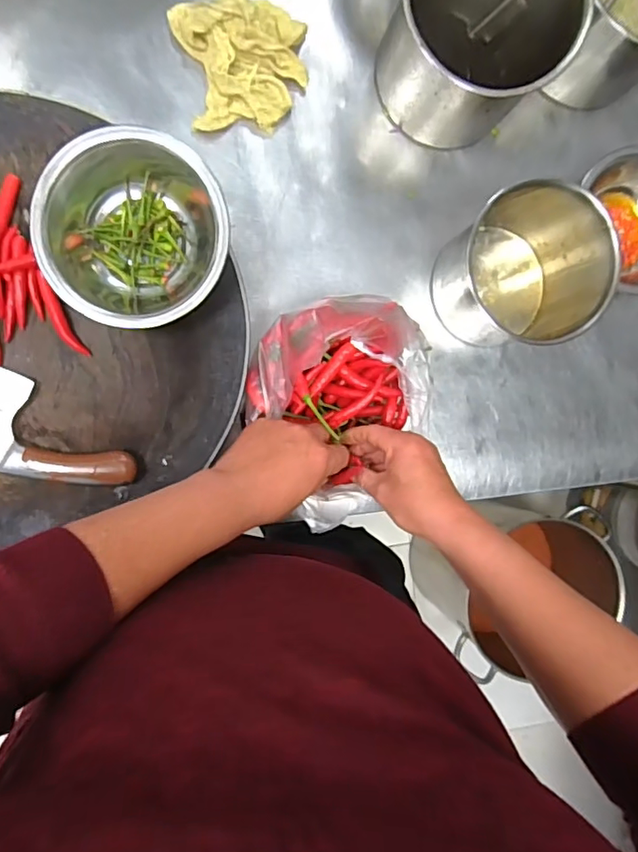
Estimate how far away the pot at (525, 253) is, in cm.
56.2
